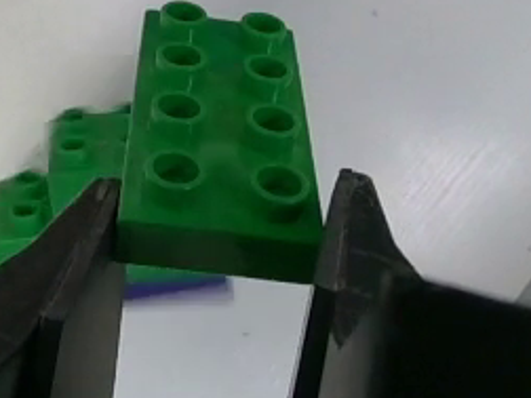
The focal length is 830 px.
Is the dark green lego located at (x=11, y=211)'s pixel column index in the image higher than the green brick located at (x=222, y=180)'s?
no

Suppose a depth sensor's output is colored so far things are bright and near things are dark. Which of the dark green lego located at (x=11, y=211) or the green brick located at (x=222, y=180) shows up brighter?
the dark green lego

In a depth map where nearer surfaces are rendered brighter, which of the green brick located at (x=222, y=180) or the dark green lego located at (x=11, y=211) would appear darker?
the dark green lego

